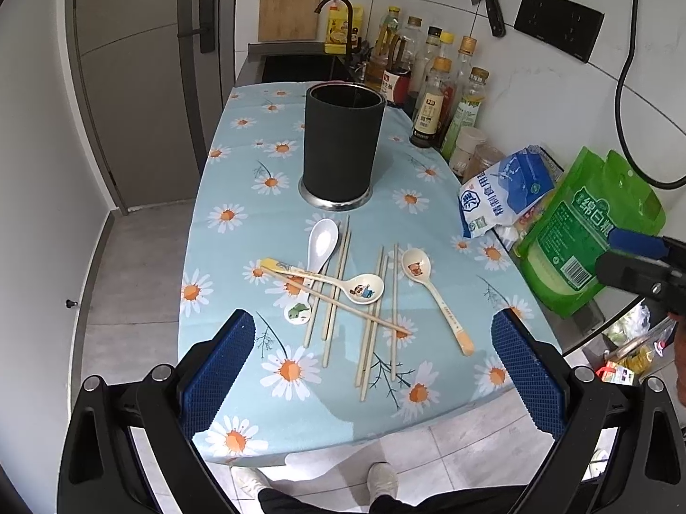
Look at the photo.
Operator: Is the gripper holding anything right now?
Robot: No, its jaws are open and it isn't holding anything.
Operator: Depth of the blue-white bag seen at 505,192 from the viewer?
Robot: About 43.2 cm.
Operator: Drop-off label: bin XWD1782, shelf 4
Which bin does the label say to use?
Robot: Bin XWD1782
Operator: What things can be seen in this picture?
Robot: There are spoons, chopsticks, a black cylindrical container, bottles, a green bag, a blue and white bag, a flowered tablecloth, a door and someone's feet.
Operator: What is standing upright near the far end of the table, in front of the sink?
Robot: It is a black cylindrical container with a shiny silver base.
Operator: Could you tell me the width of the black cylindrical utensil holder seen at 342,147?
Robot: Probably around 10.2 cm.
